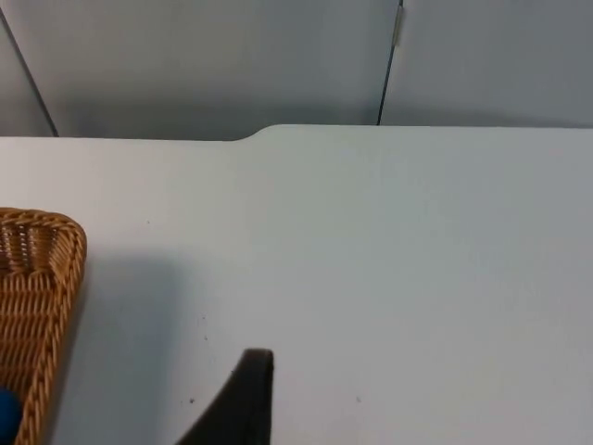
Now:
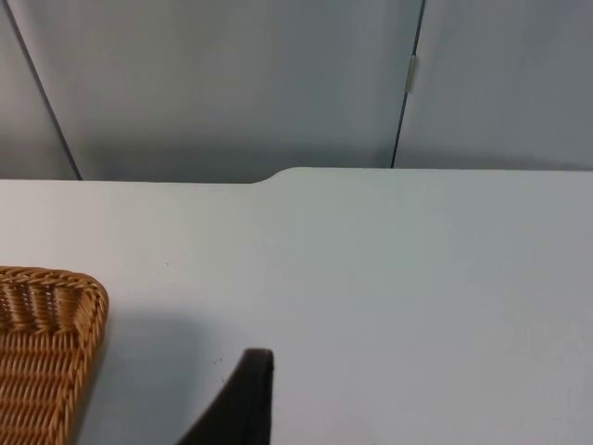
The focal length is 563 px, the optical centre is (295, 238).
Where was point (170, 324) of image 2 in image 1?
[149, 266]
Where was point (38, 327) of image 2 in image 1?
[12, 269]
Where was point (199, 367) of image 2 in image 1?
[180, 309]
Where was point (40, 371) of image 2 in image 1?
[18, 311]
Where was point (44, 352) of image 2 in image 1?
[21, 293]
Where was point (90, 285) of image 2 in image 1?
[66, 224]
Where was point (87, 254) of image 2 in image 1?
[63, 196]
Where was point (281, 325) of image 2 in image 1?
[262, 268]
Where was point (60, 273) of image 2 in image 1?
[34, 213]
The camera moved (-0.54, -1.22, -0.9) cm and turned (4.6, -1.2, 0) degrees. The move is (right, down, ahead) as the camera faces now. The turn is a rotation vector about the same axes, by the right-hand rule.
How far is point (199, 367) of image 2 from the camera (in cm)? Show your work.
Same point in image 1: (180, 309)
Lens distortion: small
With the camera's turn undone = (180, 309) rotated by (-4.6, 1.2, 0) degrees = (191, 355)
Shift in y = 355 − 367 = -12 px
Pixels from centre = 355 − 238 = 117 px
Depth = (focal length × move down − pixels from centre × move ahead) ÷ shift = (563 × (-1.22) − 117 × (-0.9)) ÷ (-12) = (-686.86 − (-105.3)) ÷ (-12) = -581.56 ÷ (-12) = 48.5 cm
